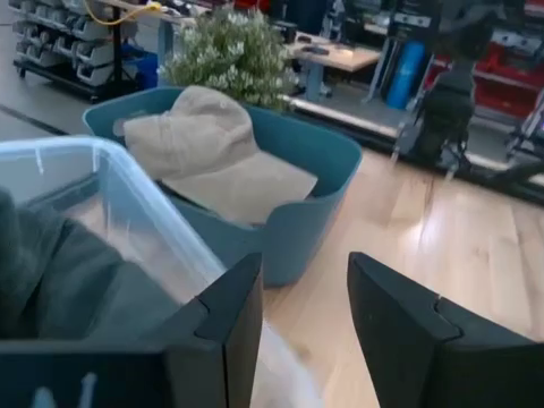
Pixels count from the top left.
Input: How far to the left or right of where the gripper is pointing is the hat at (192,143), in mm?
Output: About 93 millimetres to the left.
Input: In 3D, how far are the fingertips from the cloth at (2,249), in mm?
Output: approx 135 millimetres
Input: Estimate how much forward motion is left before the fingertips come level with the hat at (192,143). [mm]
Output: The hat at (192,143) is 270 millimetres ahead.
